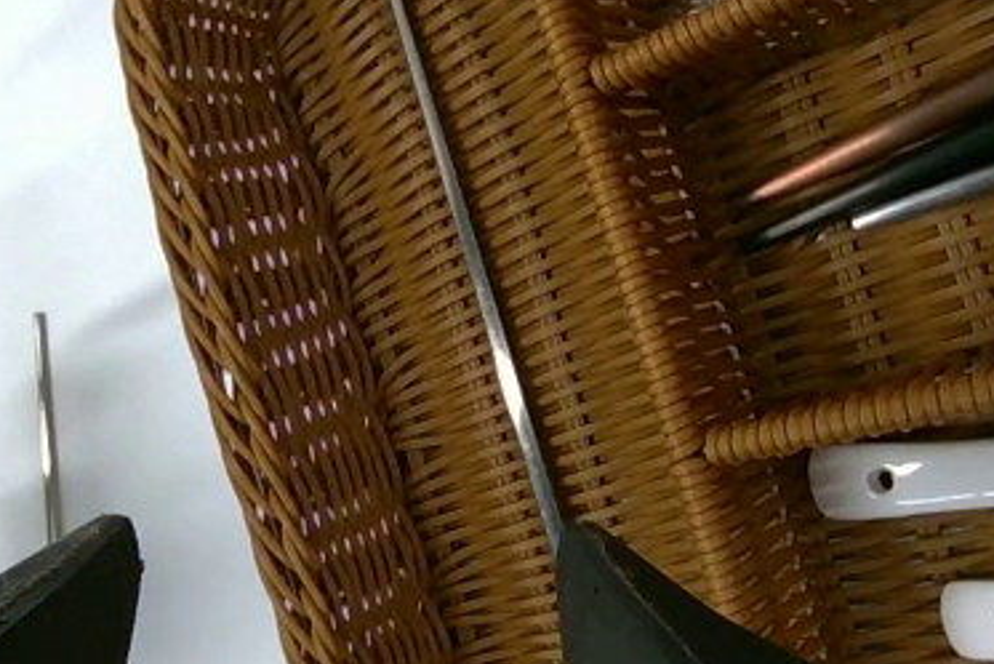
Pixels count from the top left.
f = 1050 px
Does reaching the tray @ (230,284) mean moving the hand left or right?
From what I can see, left.

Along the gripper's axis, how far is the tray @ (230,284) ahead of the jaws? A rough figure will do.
Something like 14 cm.

